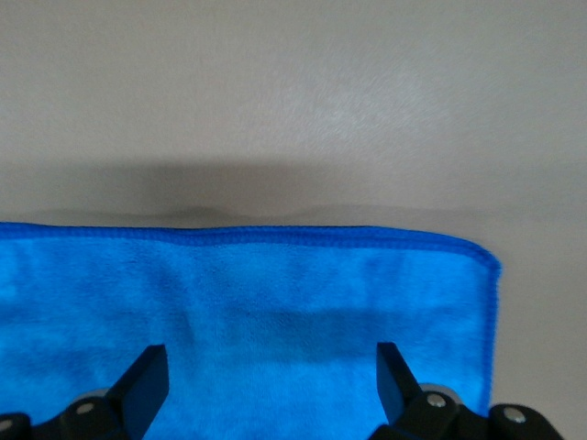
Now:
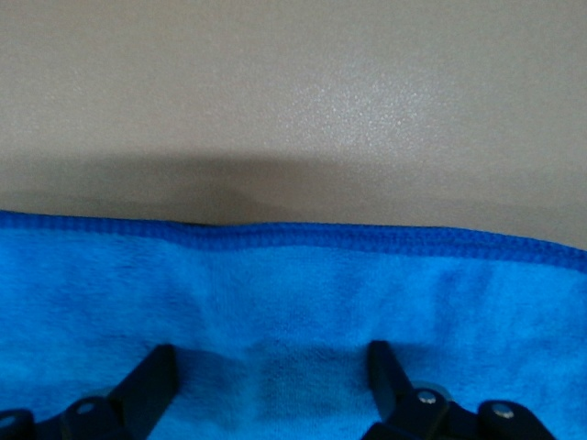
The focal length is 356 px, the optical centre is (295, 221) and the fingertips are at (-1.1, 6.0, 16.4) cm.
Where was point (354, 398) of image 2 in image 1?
[307, 355]
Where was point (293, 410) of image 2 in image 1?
[263, 365]
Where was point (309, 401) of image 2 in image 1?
[274, 358]
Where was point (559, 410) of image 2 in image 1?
[458, 358]
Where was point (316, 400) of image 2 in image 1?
[280, 357]
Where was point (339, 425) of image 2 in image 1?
[298, 376]
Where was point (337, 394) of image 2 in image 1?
[294, 352]
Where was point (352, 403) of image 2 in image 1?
[306, 359]
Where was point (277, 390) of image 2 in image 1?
[250, 350]
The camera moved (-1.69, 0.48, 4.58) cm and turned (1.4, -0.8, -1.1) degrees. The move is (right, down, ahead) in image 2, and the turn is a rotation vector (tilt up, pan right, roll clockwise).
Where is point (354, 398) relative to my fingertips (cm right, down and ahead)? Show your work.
In image 1: (307, 355)
Lens distortion: small
Without the rotation = (307, 355) rotated by (-1.4, 0.8, 1.1) degrees = (309, 365)
Shift in x = 309 − 354 = -45 px
Pixels from centre = 309 − 295 = 14 px
Depth = (focal length × move right − pixels from centre × move ahead) ÷ shift = (356 × (-1.69) − 14 × 4.58) ÷ (-45) = (-601.64 − 64.12) ÷ (-45) = -665.76 ÷ (-45) = 14.8 cm
Right of the camera = (x − centre x) × depth ÷ focal length = (354 − 295) × 14.8 ÷ 356 = 2.5 cm
Down from the camera = (y − centre y) × depth ÷ focal length = (398 − 221) × 14.8 ÷ 356 = 7.4 cm
From the fingertips = (right, down, depth) − fingertips = (2.5, 7.4, 14.8) − (-1.1, 6.0, 16.4) = (3.6, 1.4, -1.6) cm
Would the fingertips close on that exact spot? maybe
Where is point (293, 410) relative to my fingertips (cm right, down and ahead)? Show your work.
In image 1: (263, 365)
Lens distortion: small
Without the rotation = (263, 365) rotated by (-1.4, 0.8, 1.1) degrees = (265, 374)
Shift in y = 374 − 410 = -36 px
Pixels from centre = 374 − 221 = 153 px
Depth = (focal length × move down − pixels from centre × move ahead) ÷ shift = (356 × 0.48 − 153 × 4.58) ÷ (-36) = (170.88 − 700.74) ÷ (-36) = -529.86 ÷ (-36) = 14.7 cm
Right of the camera = (x − centre x) × depth ÷ focal length = (293 − 295) × 14.7 ÷ 356 = -0.1 cm
Down from the camera = (y − centre y) × depth ÷ focal length = (410 − 221) × 14.7 ÷ 356 = 7.8 cm
From the fingertips = (right, down, depth) − fingertips = (-0.1, 7.8, 14.7) − (-1.1, 6.0, 16.4) = (1.0, 1.8, -1.7) cm
Would the fingertips close on that exact spot? maybe
